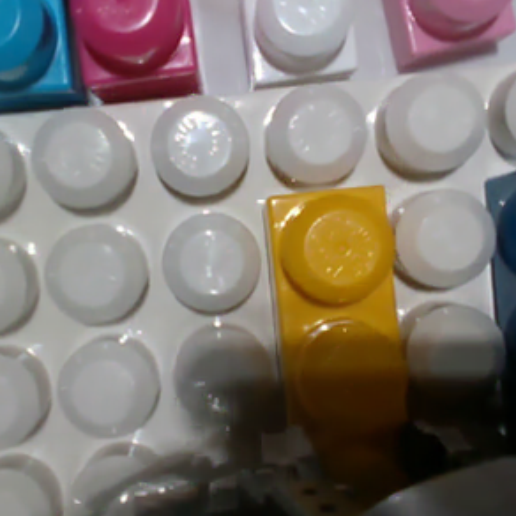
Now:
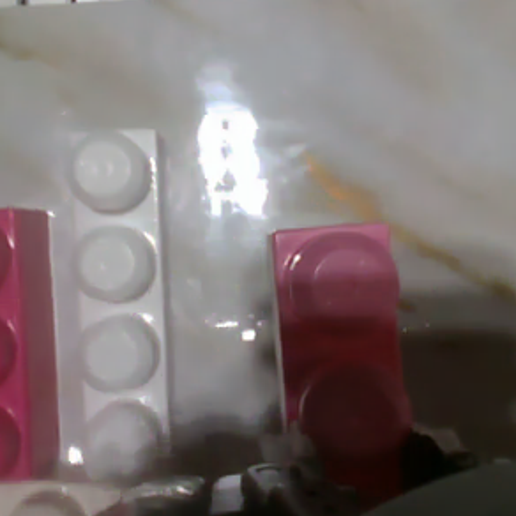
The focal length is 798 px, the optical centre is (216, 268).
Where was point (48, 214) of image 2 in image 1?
out of view
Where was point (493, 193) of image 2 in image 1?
out of view
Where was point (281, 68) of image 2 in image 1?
out of view
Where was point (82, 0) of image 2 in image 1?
out of view
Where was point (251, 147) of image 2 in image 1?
out of view
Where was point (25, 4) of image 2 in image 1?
out of view
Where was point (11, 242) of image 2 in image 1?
out of view
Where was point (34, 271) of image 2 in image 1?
out of view
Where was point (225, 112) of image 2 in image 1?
out of view
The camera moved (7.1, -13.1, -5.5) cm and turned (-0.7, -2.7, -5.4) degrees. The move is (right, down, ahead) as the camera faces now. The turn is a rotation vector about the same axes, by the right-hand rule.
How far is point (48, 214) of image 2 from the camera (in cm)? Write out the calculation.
In image 1: out of view, so can't triangulate
Depth by eye ≈ 30.1 cm
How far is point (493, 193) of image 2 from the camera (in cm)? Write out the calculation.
In image 1: out of view, so can't triangulate
Depth by eye ≈ 29.3 cm
